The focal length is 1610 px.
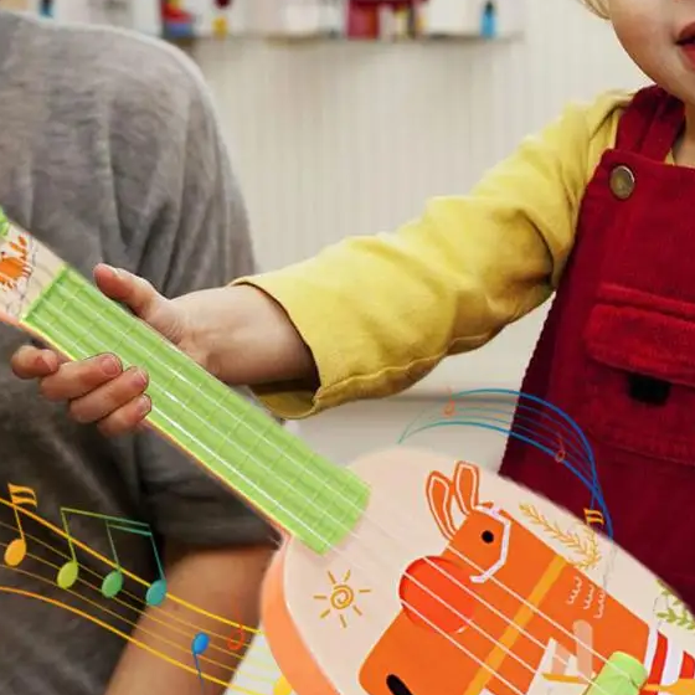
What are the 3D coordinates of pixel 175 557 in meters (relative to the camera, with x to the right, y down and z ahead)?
(-0.07, 0.09, 0.69)

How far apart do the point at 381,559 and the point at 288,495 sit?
1.6 inches

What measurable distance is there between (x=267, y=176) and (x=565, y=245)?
1511 millimetres

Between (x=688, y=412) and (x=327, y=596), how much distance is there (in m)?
0.14

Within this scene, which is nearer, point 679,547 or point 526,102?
point 679,547

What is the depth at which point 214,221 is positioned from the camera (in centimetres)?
78

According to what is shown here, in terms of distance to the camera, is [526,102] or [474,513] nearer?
[474,513]

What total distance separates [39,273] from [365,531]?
0.46 ft

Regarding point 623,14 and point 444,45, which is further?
point 444,45

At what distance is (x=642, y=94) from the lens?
0.64 meters

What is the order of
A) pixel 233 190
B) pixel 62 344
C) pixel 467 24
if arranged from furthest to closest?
pixel 467 24 → pixel 233 190 → pixel 62 344

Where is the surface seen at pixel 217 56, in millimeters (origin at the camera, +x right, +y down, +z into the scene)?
(-175, -392, 2154)

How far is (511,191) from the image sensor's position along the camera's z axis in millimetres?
635

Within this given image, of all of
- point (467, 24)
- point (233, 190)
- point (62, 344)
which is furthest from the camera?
point (467, 24)

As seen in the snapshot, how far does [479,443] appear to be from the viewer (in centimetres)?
59

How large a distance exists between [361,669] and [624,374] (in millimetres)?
140

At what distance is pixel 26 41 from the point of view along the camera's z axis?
80cm

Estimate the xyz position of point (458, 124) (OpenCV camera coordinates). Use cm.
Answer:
(15, -29, 211)

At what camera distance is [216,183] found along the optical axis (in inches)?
31.3

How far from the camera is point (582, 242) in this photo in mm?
614

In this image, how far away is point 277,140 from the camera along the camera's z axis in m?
2.12

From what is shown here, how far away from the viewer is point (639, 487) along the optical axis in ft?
1.86

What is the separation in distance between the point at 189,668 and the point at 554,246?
0.23 m
